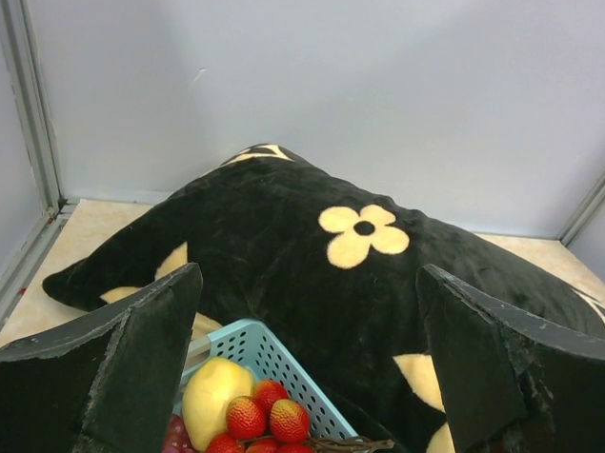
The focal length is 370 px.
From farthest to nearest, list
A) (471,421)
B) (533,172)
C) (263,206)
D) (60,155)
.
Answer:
(533,172) → (60,155) → (263,206) → (471,421)

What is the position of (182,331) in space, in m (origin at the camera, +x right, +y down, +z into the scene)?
(-0.042, 0.037, 0.131)

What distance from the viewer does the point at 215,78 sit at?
2.071 feet

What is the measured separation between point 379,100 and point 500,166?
1.109ft

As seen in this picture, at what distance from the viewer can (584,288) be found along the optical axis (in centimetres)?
78.7

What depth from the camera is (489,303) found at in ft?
0.333

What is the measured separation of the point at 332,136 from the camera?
2.371 ft

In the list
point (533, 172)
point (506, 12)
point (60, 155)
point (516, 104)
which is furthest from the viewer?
point (533, 172)

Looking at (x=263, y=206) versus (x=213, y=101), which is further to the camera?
(x=213, y=101)

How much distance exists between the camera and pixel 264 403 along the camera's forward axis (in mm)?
365

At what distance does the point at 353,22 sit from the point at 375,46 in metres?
0.055

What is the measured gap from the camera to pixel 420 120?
72.6 centimetres

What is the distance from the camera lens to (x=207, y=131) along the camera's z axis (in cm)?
68.6

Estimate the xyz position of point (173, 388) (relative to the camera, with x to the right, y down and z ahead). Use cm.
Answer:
(-4.3, 5.4, 12.4)

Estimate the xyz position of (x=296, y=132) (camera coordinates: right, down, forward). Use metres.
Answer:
(-0.011, -0.179, 0.709)

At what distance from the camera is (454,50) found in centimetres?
65.2

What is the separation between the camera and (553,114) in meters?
0.757

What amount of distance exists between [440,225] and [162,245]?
344 millimetres

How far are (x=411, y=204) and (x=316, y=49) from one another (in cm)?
40.5

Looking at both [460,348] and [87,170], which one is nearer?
[460,348]

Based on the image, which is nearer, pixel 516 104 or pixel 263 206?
pixel 263 206

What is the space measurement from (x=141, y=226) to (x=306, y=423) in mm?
291

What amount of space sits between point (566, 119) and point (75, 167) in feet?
3.239
